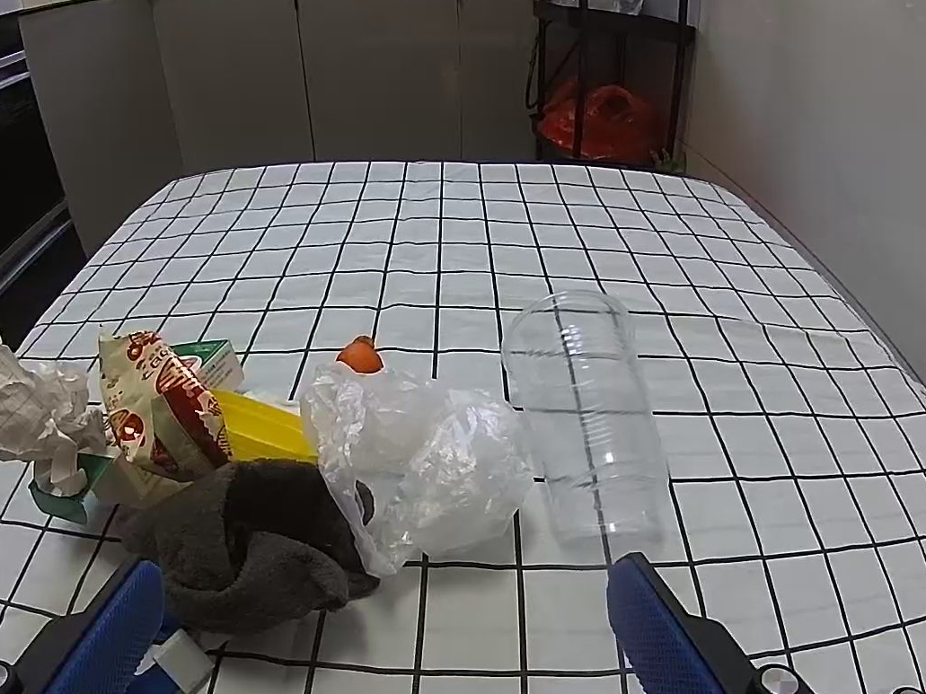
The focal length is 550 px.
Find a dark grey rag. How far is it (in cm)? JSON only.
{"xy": [255, 546], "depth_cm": 16.9}
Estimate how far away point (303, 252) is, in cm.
42.8
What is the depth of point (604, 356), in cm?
30.9
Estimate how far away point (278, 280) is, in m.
0.397
